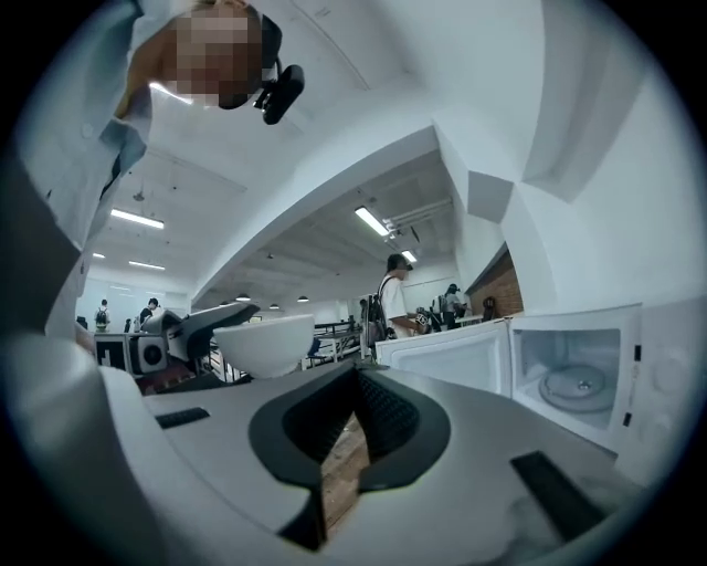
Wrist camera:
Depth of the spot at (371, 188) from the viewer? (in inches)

Somewhere near 99.8 in.

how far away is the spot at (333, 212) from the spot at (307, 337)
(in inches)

I get 127.3 in.

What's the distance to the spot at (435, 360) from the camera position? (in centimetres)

About 35.3 cm from the camera.

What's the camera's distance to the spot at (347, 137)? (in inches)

44.8 in, roughly.

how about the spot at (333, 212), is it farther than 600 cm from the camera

nope

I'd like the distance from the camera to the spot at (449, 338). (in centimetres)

Around 35.6 cm.

